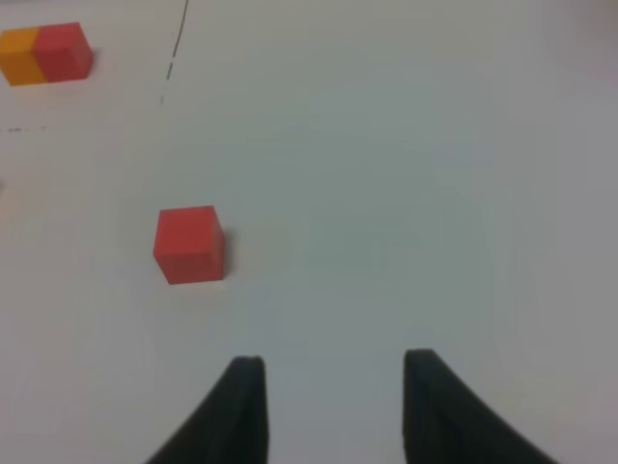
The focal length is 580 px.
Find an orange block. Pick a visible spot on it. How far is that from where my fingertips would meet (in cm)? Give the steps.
Where the fingertips would meet: at (329, 385), depth ≈ 12.0 cm
Orange block: at (20, 68), depth ≈ 55.1 cm
Forward = object depth - fingertip depth = 55.1 - 12.0 = 43.1 cm
Right of the fingertips ≈ -27.3 cm
Down from the fingertips ≈ -18.8 cm
Total distance = sqrt(forward^2 + right^2 + down^2) = sqrt(43.1^2 + (-27.3)^2 + (-18.8)^2) = 54.4 cm
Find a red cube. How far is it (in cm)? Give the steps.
Pixel: (189, 242)
Edges: (186, 207), (192, 283)
Apparent size = sqrt((192 - 186)^2 + (283 - 207)^2) = 76 px
Actual size ≈ 5.2 cm
Depth = focal length * actual size / apparent size = 580 * 5.2 / 76 = 39.7 cm
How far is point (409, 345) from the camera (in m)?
0.363
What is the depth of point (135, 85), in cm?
55.4
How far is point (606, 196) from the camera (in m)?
0.427
